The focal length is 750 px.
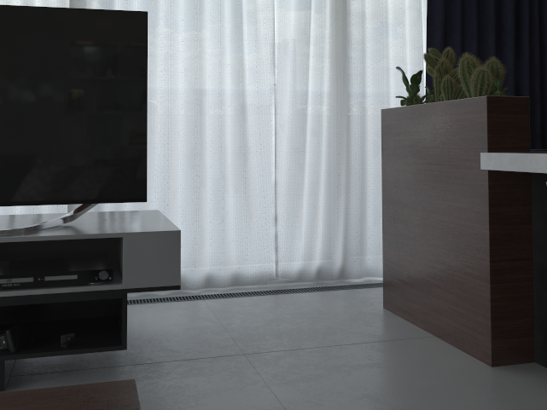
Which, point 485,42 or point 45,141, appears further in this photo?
point 485,42

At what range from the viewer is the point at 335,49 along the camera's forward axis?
4.32 m

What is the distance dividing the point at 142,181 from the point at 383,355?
1.11m

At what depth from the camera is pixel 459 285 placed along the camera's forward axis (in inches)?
115

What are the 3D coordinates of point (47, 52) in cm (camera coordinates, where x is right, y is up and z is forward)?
(-80, 54, 269)

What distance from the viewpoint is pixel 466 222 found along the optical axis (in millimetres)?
2841

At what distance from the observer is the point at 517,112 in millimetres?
2671

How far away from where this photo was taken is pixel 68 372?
280 centimetres

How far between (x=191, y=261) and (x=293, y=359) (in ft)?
4.70

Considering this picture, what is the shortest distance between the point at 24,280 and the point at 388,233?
67.5 inches

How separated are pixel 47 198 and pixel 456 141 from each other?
1.53 meters

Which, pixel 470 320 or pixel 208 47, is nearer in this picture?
pixel 470 320

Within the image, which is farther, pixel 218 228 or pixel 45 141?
pixel 218 228

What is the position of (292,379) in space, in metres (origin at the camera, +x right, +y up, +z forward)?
(0.07, -0.58, 2.65)

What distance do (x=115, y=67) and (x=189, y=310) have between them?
1.43 meters

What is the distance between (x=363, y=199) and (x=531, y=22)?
157 cm

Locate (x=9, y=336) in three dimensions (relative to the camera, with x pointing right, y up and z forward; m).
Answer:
(-0.84, -0.41, 2.57)

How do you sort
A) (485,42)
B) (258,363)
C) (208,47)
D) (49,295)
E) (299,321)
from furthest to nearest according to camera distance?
(485,42)
(208,47)
(299,321)
(258,363)
(49,295)

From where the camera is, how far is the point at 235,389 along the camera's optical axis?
2.57 metres

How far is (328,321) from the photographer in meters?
3.46

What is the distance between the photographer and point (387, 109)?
11.7 ft

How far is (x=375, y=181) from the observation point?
4449 millimetres

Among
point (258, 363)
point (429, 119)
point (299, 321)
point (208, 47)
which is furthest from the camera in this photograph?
point (208, 47)
